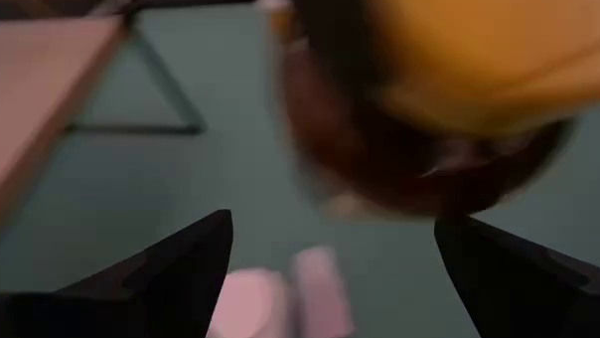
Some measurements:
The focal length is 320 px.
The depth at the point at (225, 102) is 0.383 metres.
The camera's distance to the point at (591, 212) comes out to 0.243 metres.
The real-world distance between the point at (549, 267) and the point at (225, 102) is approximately 0.362 metres.
